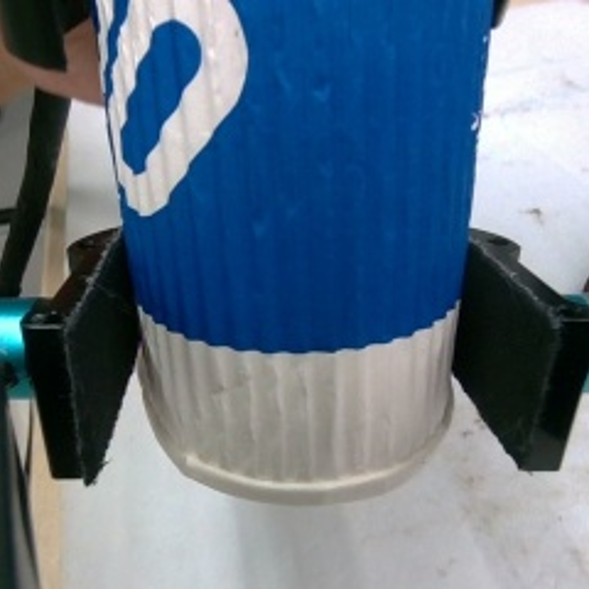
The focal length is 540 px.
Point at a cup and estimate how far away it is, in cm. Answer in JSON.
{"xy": [293, 106], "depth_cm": 6.7}
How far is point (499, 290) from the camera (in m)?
0.083
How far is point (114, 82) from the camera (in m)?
0.077
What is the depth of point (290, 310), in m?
0.079
